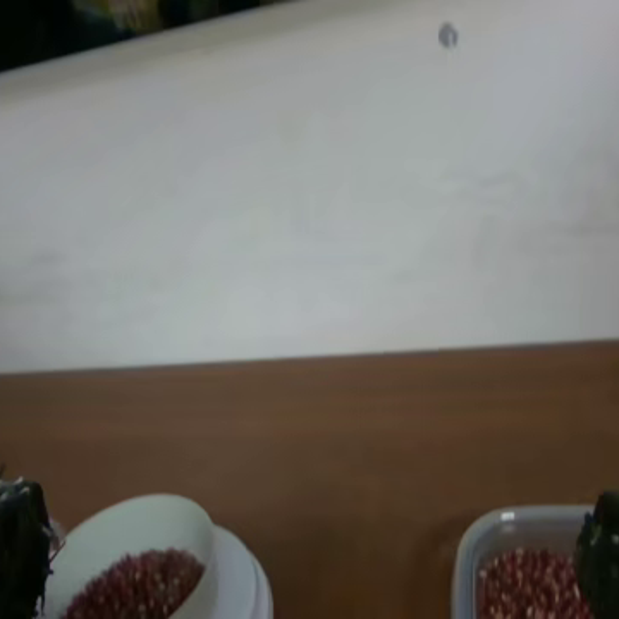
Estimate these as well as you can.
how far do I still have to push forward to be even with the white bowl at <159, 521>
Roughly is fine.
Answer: 9 inches.
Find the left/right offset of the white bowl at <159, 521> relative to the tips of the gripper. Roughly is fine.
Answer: 5 inches to the left.
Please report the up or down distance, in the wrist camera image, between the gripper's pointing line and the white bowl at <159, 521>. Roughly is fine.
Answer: 9 inches down.
